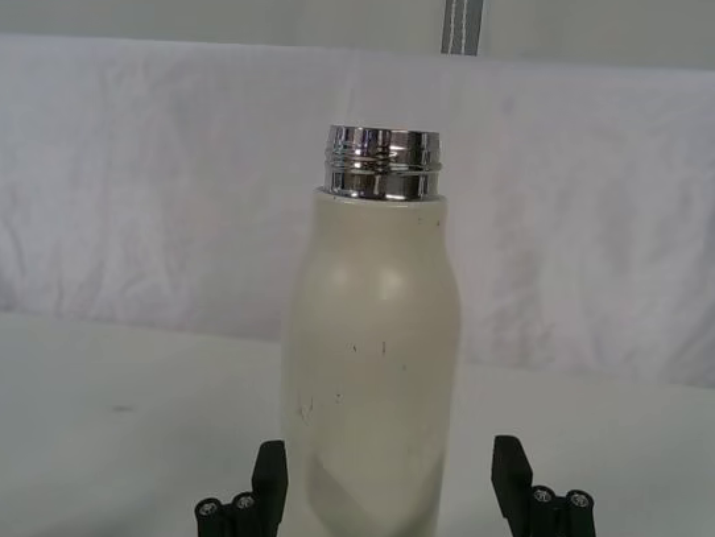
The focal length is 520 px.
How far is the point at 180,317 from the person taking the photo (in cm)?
64.6

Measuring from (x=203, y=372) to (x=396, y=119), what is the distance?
324 millimetres

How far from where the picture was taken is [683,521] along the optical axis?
324 mm

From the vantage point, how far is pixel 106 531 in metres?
0.296

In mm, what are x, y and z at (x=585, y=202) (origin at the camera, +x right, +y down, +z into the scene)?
(241, -70, 545)

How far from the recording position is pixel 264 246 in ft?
1.992

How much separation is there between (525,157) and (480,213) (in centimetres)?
7.3

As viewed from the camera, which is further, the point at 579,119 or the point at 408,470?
the point at 579,119

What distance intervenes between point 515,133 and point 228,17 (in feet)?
1.591

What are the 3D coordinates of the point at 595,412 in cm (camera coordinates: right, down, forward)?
(21.8, 13.2, 46.3)

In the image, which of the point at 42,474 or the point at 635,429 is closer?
the point at 42,474

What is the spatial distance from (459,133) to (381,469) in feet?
1.446

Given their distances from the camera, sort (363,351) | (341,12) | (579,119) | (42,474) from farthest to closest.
(341,12), (579,119), (42,474), (363,351)

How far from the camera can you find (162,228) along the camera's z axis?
62.1 centimetres

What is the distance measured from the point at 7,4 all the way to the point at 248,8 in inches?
15.08

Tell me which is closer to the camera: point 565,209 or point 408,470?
point 408,470

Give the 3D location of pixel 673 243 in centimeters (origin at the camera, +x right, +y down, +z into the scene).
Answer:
(33.5, -2.7, 54.0)

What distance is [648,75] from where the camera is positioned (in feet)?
1.686

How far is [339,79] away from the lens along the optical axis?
1.815 feet

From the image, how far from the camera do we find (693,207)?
0.530 m

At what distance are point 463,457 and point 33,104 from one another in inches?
23.77

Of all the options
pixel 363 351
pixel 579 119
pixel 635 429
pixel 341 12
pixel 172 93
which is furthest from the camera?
pixel 341 12

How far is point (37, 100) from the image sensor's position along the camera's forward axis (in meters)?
0.607
